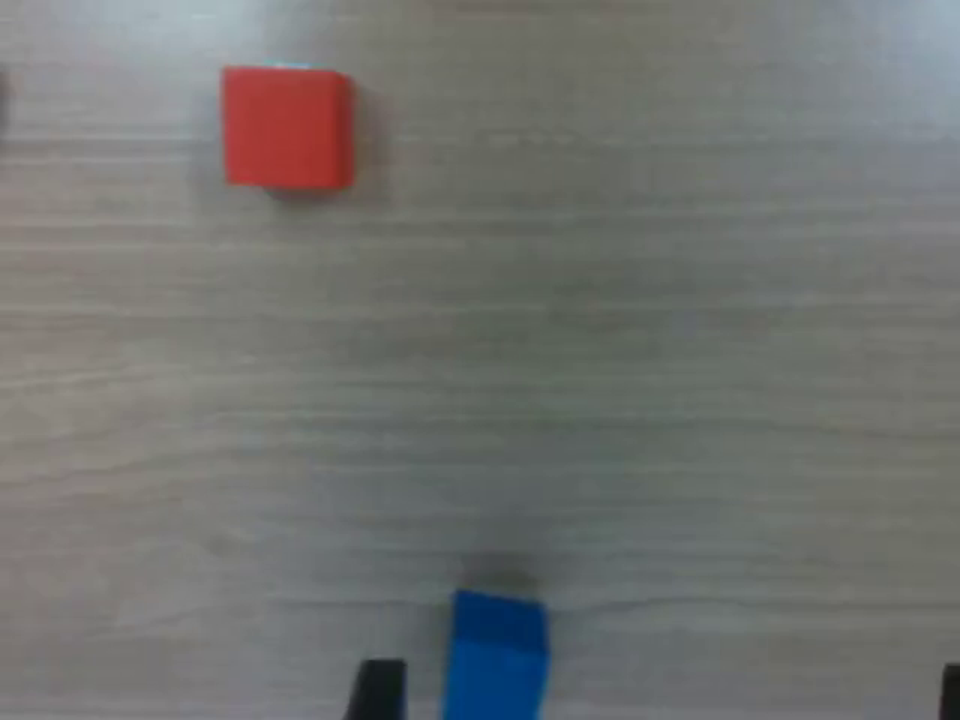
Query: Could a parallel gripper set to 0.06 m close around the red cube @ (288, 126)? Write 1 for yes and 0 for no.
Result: 1
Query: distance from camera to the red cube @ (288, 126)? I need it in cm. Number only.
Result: 20.5
